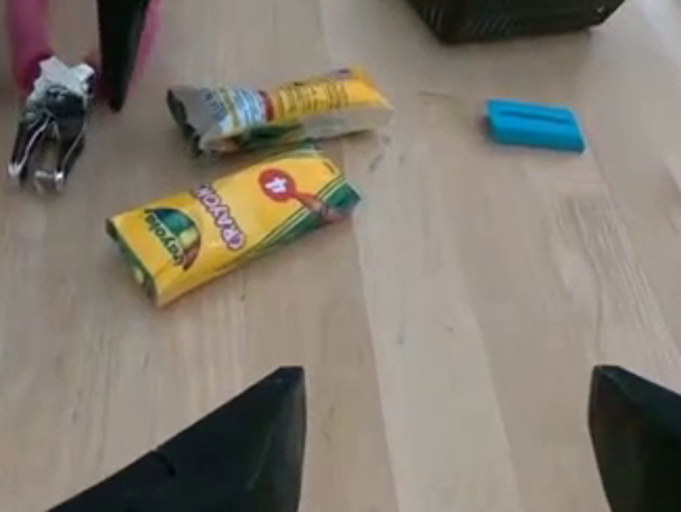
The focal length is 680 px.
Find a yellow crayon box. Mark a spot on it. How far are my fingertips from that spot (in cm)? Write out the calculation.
Where the fingertips would meet: at (448, 394), depth ≈ 10.9 cm
Yellow crayon box: at (184, 239), depth ≈ 24.2 cm
Forward = object depth - fingertip depth = 24.2 - 10.9 = 13.3 cm
Right of the fingertips ≈ -8.1 cm
Down from the fingertips ≈ -3.3 cm
Distance = √(forward² + right² + down²) = √(13.3² + (-8.1)² + (-3.3)²) = 15.9 cm
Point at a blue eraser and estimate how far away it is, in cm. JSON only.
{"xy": [537, 126], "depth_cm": 35.2}
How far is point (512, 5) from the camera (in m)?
0.377
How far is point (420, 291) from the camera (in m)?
0.282
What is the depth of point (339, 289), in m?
0.272
